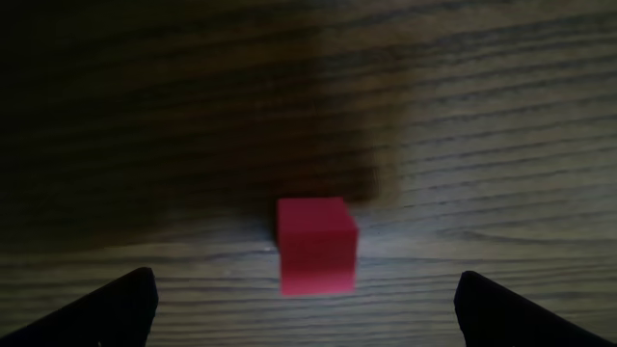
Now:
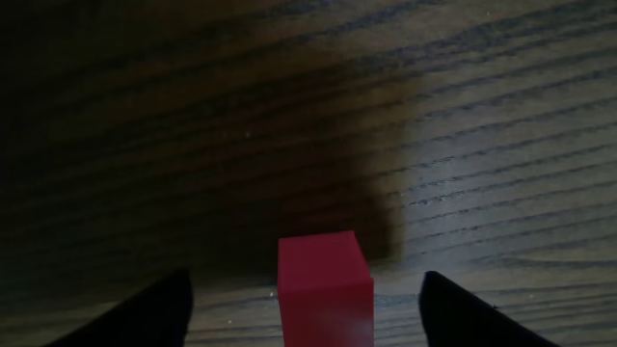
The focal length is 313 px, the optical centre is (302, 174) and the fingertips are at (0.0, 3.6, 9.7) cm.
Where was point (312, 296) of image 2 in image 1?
[308, 237]
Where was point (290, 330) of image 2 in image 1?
[288, 265]
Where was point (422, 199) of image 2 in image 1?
[401, 174]
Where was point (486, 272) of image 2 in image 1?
[449, 242]
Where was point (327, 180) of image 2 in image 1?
[323, 150]
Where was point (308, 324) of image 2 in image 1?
[303, 261]
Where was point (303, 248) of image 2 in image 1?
[299, 205]
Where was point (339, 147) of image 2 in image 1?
[336, 122]
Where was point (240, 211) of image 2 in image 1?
[247, 171]
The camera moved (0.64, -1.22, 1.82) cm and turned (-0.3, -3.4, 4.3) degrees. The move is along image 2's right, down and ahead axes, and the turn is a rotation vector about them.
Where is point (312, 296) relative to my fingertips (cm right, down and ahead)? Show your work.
Same point in image 1: (308, 237)
Lens distortion: small
With the camera's turn undone = (308, 237) rotated by (0.3, 3.4, -4.3) degrees = (331, 234)
Shift in y = 234 - 296 = -62 px
Pixels from centre = 234 - 174 = 60 px
Depth = (focal length * move down - pixels from centre * move ahead) / shift = (313 * (-1.22) - 60 * 1.82) / (-62) = (-381.86 - 109.2) / (-62) = -491.06 / (-62) = 7.9 cm
Right of the camera = (x - centre x) * depth / focal length = (312 - 302) * 7.9 / 313 = 0.3 cm
Down from the camera = (y - centre y) * depth / focal length = (296 - 174) * 7.9 / 313 = 3.1 cm
Offset = (right, down, depth) - fingertips = (0.3, 3.1, 7.9) - (0.0, 3.6, 9.7) = (0.3, -0.5, -1.8) cm
Would the fingertips close on that exact spot? maybe
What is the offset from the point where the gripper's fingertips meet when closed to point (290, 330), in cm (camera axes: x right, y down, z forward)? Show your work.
Same point in image 1: (288, 265)
Lens distortion: small
With the camera's turn undone = (288, 265) rotated by (0.3, 3.4, -4.3) degrees = (313, 263)
Shift in y = 263 - 330 = -67 px
Pixels from centre = 263 - 174 = 89 px
Depth = (focal length * move down - pixels from centre * move ahead) / shift = (313 * (-1.22) - 89 * 1.82) / (-67) = (-381.86 - 161.98) / (-67) = -543.84 / (-67) = 8.1 cm
Right of the camera = (x - centre x) * depth / focal length = (290 - 302) * 8.1 / 313 = -0.3 cm
Down from the camera = (y - centre y) * depth / focal length = (330 - 174) * 8.1 / 313 = 4.0 cm
Offset = (right, down, depth) - fingertips = (-0.3, 4.0, 8.1) - (0.0, 3.6, 9.7) = (-0.3, 0.4, -1.6) cm
Would the fingertips close on that exact spot? yes
